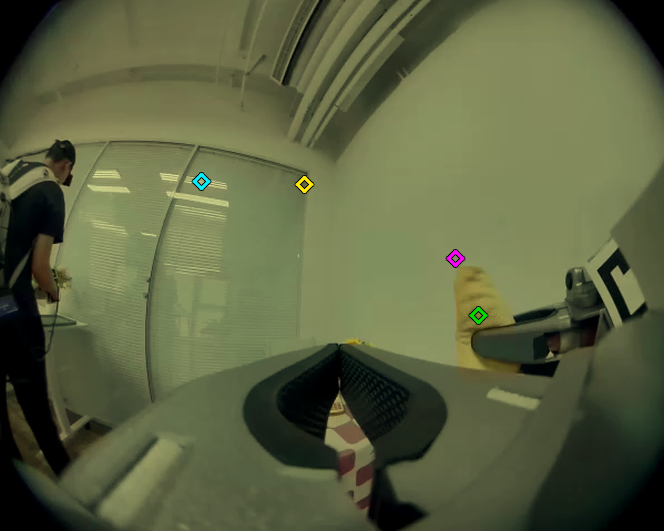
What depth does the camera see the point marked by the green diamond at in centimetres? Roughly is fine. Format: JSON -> {"answer_cm": 13}
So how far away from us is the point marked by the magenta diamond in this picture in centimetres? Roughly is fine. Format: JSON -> {"answer_cm": 54}
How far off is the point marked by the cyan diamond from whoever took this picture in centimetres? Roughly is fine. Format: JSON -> {"answer_cm": 105}
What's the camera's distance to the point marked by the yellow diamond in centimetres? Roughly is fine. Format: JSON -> {"answer_cm": 149}
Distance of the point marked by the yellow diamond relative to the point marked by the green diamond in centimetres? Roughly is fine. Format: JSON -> {"answer_cm": 164}
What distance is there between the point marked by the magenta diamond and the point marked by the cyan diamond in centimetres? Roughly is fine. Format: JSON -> {"answer_cm": 170}
